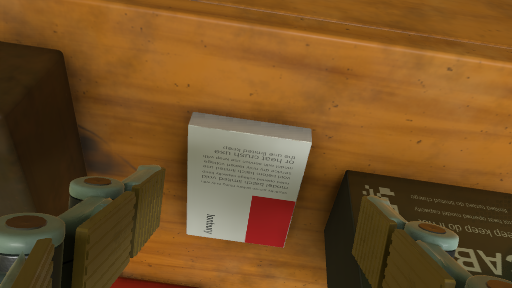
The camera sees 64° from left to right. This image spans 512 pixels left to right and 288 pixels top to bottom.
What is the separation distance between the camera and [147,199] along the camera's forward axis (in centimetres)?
18.5

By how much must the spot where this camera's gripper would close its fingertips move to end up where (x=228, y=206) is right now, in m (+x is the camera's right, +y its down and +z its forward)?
(-0.024, 0.012, 0.131)

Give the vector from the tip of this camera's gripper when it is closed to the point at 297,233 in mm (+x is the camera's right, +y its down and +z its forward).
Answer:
(35, 42, 171)

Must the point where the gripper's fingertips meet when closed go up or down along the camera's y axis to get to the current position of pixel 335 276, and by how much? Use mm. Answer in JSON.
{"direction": "down", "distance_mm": 57}

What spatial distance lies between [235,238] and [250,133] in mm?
116

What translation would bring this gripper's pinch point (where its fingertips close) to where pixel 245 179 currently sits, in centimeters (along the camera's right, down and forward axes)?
(-1.0, -1.2, 11.1)

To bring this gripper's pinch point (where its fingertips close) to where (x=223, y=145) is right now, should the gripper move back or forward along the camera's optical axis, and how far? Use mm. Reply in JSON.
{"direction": "forward", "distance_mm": 91}

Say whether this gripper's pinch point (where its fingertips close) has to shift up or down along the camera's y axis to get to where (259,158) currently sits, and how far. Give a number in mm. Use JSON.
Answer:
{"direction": "up", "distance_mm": 28}

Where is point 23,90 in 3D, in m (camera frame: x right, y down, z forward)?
(-0.129, -0.030, 0.229)

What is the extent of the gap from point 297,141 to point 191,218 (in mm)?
120

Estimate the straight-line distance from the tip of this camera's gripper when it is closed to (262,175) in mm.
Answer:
108

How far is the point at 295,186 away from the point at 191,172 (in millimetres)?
78

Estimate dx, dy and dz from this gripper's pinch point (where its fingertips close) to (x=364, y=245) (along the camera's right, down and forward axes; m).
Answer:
(0.051, 0.011, 0.003)

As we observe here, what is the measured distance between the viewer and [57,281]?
0.122 m

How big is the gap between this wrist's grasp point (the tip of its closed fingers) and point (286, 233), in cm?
15.3

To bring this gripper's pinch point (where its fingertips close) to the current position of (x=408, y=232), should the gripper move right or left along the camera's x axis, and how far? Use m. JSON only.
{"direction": "right", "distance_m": 0.060}

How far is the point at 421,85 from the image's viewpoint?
263 mm

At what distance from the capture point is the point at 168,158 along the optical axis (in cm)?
32.2

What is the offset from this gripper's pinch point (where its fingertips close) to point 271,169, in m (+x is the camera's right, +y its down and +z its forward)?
(0.009, -0.020, 0.102)

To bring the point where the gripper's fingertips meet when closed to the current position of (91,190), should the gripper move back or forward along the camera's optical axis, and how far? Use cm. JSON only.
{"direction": "back", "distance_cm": 3.8}
